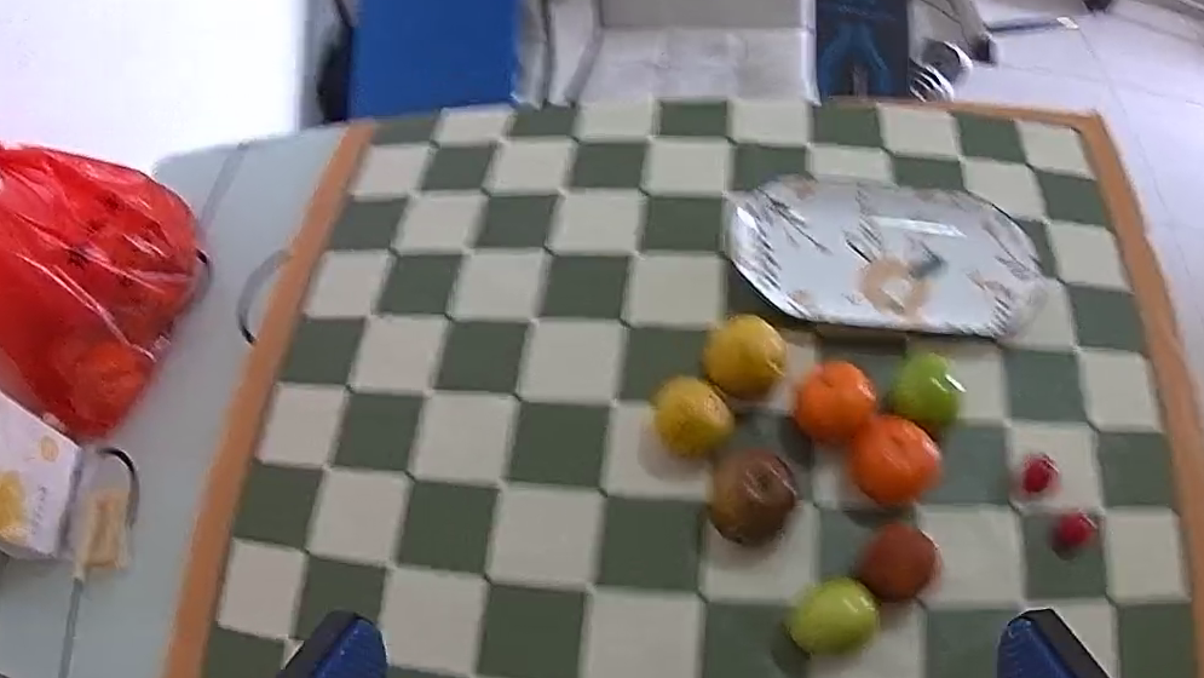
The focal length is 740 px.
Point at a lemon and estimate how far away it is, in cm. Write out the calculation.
Location: (692, 419)
Endpoints: (662, 385), (715, 448)
Size in pixels = √((715 − 662)² + (448 − 385)²) = 82 px
Physical size ≈ 5.8 cm
Distance = focal length × physical size / size in pixels = 740 × 5.8 / 82 = 52.3 cm
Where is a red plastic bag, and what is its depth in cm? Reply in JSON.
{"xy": [80, 260], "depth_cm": 50.3}
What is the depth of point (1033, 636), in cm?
9.8
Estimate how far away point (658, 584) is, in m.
0.509
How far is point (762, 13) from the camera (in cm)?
121.1
